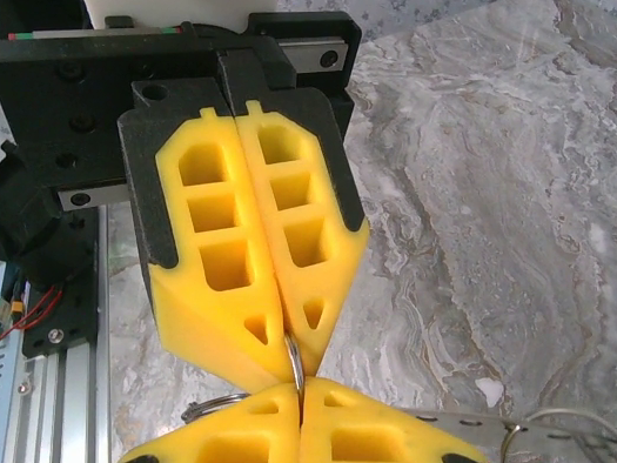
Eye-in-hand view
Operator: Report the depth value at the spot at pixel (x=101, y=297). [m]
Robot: Close to 0.454 m.
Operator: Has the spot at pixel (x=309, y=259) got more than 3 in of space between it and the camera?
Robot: Yes.
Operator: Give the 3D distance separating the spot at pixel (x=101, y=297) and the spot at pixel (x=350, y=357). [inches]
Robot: Approximately 10.1 in.
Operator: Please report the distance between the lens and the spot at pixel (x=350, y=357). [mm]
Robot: Roughly 375 mm from the viewpoint.
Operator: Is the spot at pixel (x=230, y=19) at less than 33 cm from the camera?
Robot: Yes.
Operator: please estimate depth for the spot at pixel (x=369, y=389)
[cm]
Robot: Looks like 35.7 cm.
